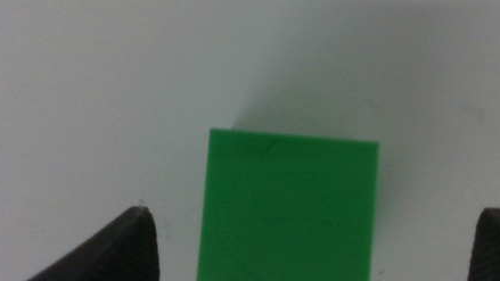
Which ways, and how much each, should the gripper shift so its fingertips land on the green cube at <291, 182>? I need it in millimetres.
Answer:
4 to the left / 3 up / 30 forward
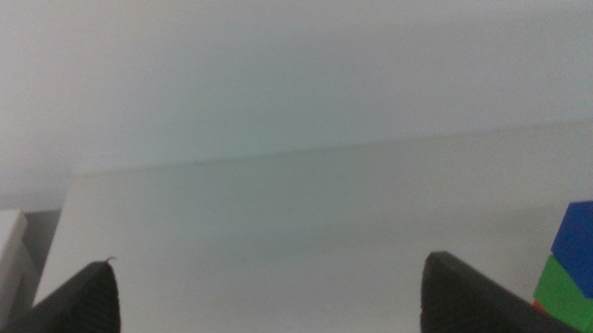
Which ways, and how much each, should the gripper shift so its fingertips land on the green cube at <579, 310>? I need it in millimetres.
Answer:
242 to the right / 170 down / 206 forward
